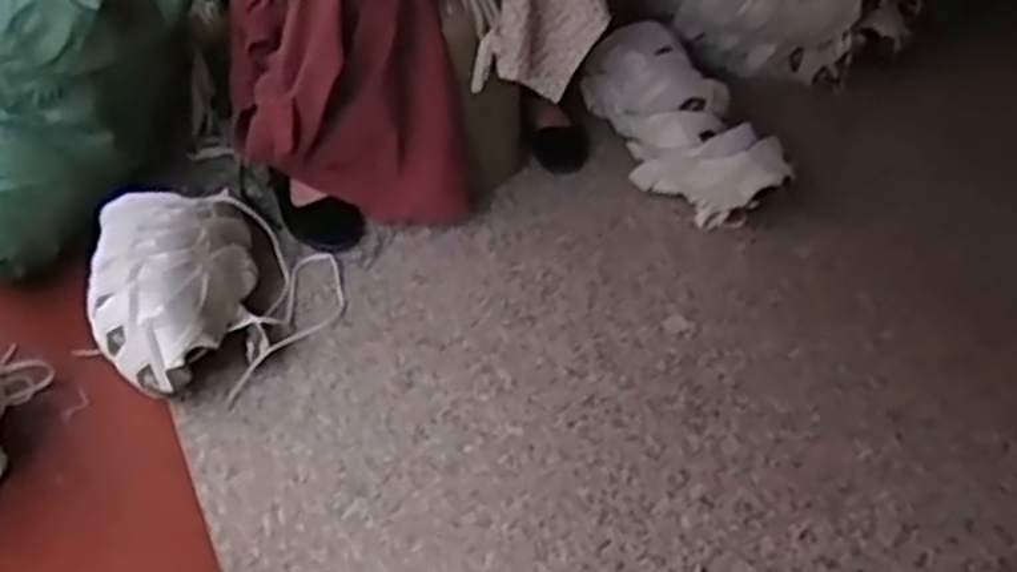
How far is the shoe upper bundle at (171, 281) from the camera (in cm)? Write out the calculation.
Edges: (163, 191), (163, 396)
Actual size ~ 25.6 cm
Size in pixels = 396 - 191 = 205 px
Focal length ~ 990 px
Distance from the camera = focal length * actual size / size in pixels = 990 * 25.6 / 205 = 123.6 cm
